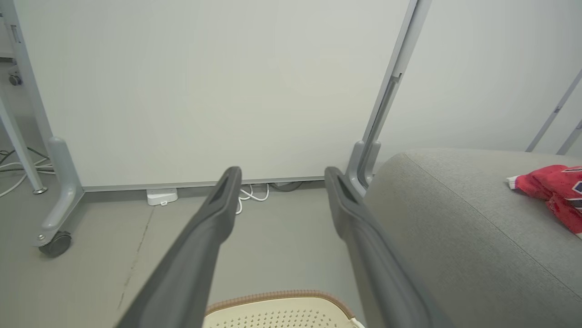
Tell me the distance from the viewpoint to the spot at (x=72, y=171).
a. 43.8 cm
b. 31.2 cm
c. 61.4 cm
d. 86.2 cm
=> c
What distance is the spot at (x=85, y=190) from the camera at?
a. 66.0 cm
b. 41.6 cm
=> a
How far away from the viewer does the spot at (x=490, y=156) sit?
a. 111.5 cm
b. 57.9 cm
c. 214.6 cm
=> b
Am I right that the spot at (x=527, y=47) is closer to the camera than the spot at (x=358, y=32), or not?
a. Yes
b. No
=> b
how far between the spot at (x=85, y=190) and the spot at (x=72, y=171)
a. 2.2 cm
b. 7.7 cm
c. 1.2 cm
d. 4.1 cm
=> b
How far off is the spot at (x=85, y=55) from whoever took this picture?
a. 14.2 cm
b. 49.5 cm
c. 26.5 cm
=> b
In this photo, does the spot at (x=86, y=102) lie less than 100 cm from the point the shot was taken from?
a. No
b. Yes
=> b
Give the 3D distance separating the spot at (x=86, y=102) and the spot at (x=85, y=55).
a. 22.5 cm
b. 11.8 cm
=> b
